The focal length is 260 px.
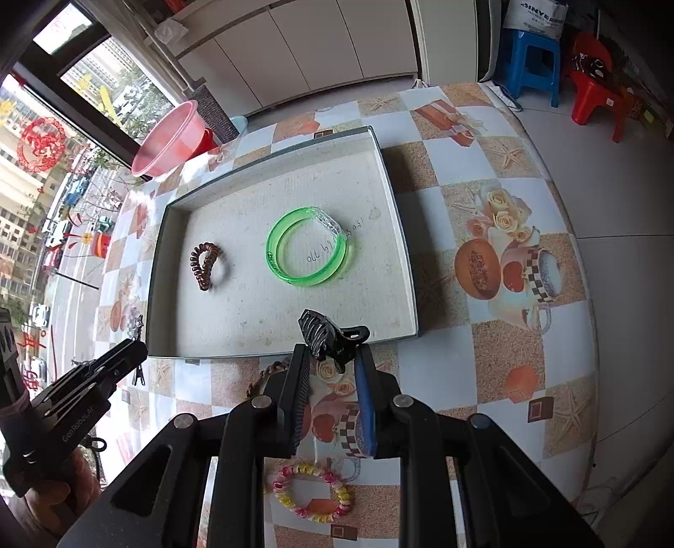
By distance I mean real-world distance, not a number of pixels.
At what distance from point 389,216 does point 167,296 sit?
0.924 feet

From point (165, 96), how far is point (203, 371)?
155.9 cm

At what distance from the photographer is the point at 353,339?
0.13m

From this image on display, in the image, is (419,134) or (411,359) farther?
(419,134)

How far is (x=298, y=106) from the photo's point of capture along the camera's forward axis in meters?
1.16

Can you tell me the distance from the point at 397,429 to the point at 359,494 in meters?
0.17

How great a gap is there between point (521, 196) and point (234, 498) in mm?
290

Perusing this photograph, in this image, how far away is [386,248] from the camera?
22.3cm

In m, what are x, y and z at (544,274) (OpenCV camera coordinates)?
(0.186, -0.012, 0.168)

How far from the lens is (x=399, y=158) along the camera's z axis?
0.809 feet

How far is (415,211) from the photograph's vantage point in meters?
0.23

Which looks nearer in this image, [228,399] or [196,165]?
[228,399]

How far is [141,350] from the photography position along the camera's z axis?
0.17 metres

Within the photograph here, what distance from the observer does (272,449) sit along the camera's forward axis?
2.39 inches

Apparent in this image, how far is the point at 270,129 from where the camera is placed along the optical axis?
1.111 feet

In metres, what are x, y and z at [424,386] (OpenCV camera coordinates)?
(0.075, 0.078, 0.186)

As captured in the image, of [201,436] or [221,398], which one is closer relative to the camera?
[201,436]
